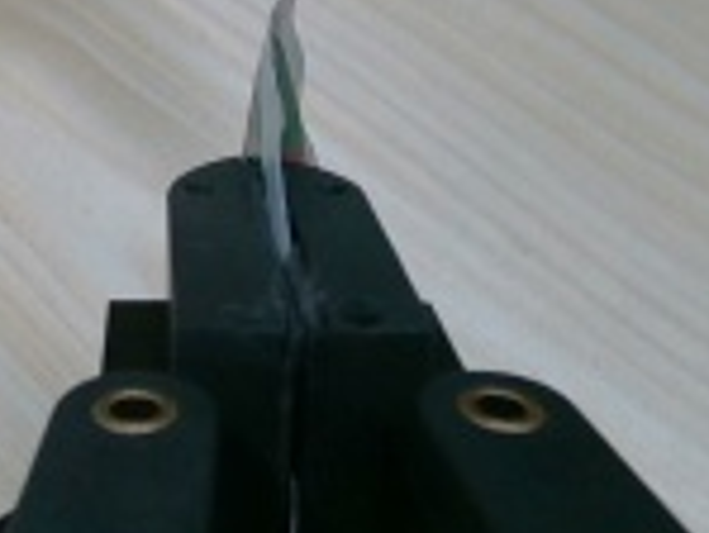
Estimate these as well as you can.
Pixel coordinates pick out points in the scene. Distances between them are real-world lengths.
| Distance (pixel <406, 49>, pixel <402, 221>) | 4.7 cm |
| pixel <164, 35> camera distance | 23.3 cm |
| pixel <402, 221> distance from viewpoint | 21.8 cm |
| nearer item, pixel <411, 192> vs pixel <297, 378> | Pixel <297, 378> |
